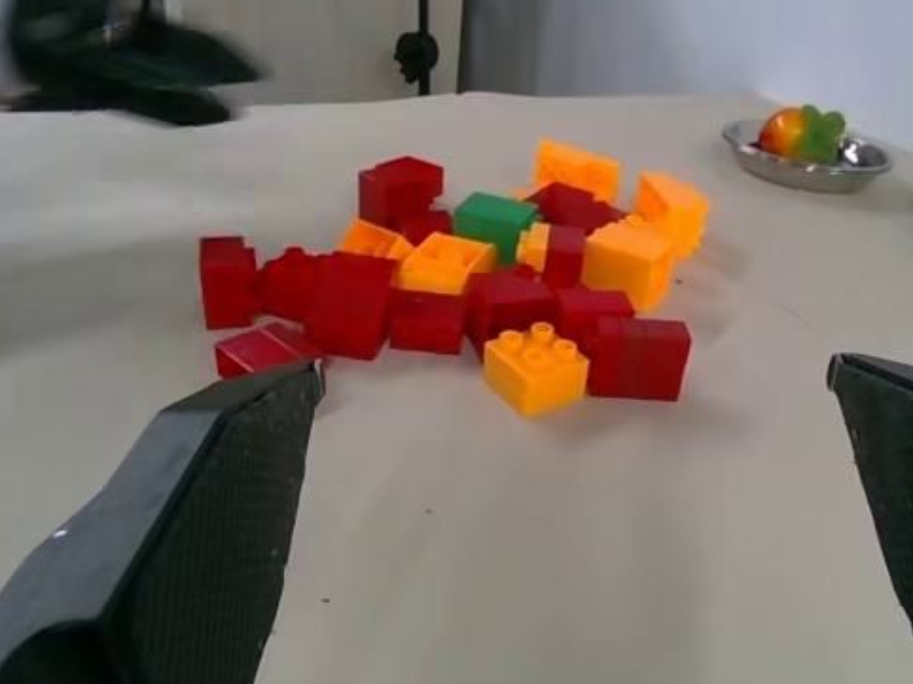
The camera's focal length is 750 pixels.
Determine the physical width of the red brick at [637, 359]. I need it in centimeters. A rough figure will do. 4 cm
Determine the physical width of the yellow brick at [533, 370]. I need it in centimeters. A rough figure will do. 4 cm
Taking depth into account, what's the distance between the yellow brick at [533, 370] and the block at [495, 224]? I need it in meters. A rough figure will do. 0.12 m
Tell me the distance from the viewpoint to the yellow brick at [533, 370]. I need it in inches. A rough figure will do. 12 in
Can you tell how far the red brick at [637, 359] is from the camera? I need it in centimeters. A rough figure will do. 31 cm
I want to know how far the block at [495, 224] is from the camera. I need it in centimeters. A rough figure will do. 39 cm
